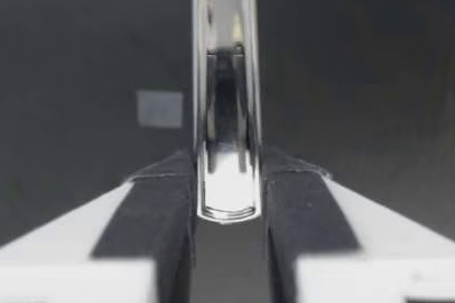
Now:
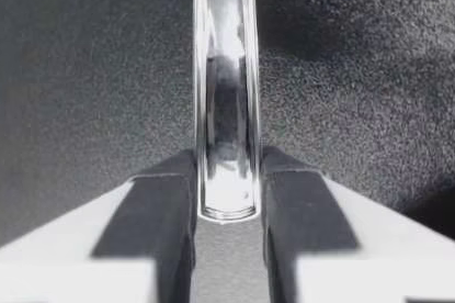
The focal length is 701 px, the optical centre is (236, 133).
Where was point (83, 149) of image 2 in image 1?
[338, 155]
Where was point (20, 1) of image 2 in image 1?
[318, 63]
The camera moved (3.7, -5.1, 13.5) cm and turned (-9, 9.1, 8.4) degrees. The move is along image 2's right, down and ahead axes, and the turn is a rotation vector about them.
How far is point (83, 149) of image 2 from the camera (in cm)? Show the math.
Same point in image 1: (338, 155)
Lens distortion: small
Without the rotation = (338, 155) rotated by (9, -9.1, -8.4) degrees = (221, 38)
Shift in x = 221 - 83 = 138 px
Pixels from centre = 221 - 236 = -15 px
Depth = (focal length * move right - pixels from centre * move ahead) / shift = (701 * 3.7 - (-15) * 13.5) / 138 = (2593.7 - (-202.5)) / 138 = 2796.2 / 138 = 20.3 cm
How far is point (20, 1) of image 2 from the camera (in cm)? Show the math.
Same point in image 1: (318, 63)
Lens distortion: small
Without the rotation = (318, 63) rotated by (9, -9.1, -8.4) degrees = (188, -54)
Shift in x = 188 - 20 = 168 px
Pixels from centre = 188 - 236 = -48 px
Depth = (focal length * move right - pixels from centre * move ahead) / shift = (701 * 3.7 - (-48) * 13.5) / 168 = (2593.7 - (-648)) / 168 = 3241.7 / 168 = 19.3 cm
